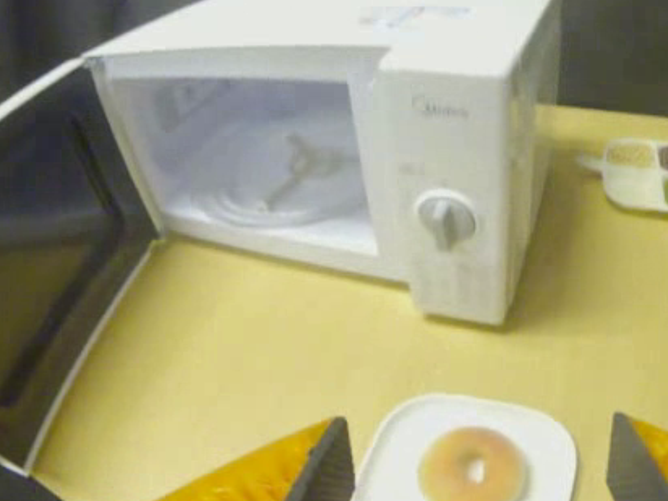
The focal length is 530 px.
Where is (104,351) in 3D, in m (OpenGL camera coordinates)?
(-0.242, -0.116, -0.487)

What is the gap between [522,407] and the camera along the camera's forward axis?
343 millimetres

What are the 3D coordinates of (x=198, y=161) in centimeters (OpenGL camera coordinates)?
(-17.3, 12.0, -62.1)

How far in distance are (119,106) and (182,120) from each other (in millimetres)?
122

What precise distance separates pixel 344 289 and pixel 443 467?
228 millimetres

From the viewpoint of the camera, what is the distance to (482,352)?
0.399 meters

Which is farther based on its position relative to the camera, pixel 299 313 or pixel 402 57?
pixel 299 313

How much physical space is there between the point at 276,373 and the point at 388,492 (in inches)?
6.01

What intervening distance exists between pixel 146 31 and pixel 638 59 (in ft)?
2.054

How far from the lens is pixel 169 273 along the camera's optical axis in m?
0.564

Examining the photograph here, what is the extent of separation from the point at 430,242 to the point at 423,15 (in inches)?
7.79

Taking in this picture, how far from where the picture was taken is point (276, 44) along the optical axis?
0.348m

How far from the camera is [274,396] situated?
410 mm

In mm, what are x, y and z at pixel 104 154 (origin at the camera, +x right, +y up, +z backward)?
(-242, 102, -487)

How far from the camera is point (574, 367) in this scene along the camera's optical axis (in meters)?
0.363

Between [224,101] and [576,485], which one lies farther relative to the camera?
[224,101]

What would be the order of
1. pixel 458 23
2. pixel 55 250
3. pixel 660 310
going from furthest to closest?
pixel 55 250, pixel 660 310, pixel 458 23

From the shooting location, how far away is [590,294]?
16.31 inches

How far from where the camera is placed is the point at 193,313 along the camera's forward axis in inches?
19.94

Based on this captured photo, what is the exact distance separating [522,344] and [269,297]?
0.244 metres

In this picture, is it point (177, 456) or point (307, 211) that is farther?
point (307, 211)

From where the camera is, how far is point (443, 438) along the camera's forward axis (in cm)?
32.5

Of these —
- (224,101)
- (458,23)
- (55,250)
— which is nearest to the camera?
(458,23)
